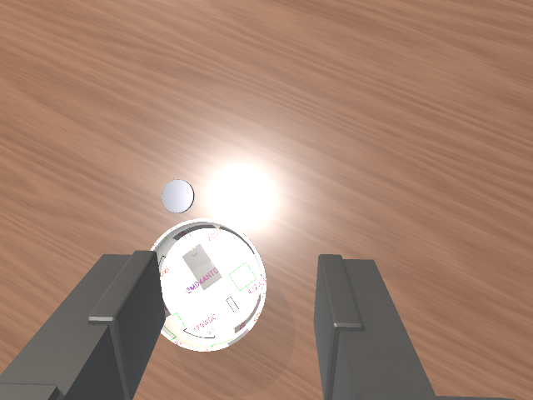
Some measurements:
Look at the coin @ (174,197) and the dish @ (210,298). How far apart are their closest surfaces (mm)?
14 mm

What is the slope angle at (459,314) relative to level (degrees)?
0°

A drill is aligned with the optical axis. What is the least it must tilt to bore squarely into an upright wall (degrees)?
79°

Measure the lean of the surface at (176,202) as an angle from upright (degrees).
90°

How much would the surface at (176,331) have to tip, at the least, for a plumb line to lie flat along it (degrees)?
18°

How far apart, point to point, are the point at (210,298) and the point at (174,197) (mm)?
78 mm

